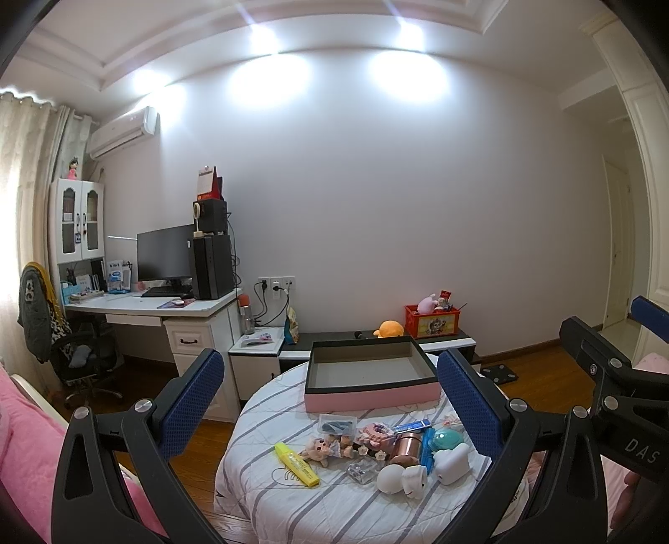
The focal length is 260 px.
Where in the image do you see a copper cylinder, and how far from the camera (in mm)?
(408, 446), 304 mm

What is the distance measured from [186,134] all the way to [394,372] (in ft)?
6.77

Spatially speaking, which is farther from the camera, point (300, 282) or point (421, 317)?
point (300, 282)

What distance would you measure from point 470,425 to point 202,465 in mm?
1416

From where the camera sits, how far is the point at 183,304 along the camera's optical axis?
126.9 centimetres

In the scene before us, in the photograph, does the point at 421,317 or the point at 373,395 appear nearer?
the point at 373,395

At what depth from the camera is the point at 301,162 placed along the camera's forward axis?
62.35 inches

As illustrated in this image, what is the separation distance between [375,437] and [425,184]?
1.64 meters

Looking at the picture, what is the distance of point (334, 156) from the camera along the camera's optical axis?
157.5 centimetres

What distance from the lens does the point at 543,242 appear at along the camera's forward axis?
1.61 m

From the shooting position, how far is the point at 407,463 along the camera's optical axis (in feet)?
0.93

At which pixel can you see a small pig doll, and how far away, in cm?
[320,448], 33.3 cm

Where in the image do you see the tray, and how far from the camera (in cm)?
(370,377), 58.0 cm

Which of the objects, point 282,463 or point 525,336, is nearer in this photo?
point 282,463

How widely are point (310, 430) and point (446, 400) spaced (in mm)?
283

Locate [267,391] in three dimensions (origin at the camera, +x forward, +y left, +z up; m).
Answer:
(0.533, 0.137, -0.265)

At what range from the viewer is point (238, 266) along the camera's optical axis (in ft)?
5.51

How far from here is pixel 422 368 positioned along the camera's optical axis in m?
0.57

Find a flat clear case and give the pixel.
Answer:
[337,424]

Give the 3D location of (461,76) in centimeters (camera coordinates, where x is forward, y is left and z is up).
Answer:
(143.7, -111.1, 164.7)

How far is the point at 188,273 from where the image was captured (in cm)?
152.1
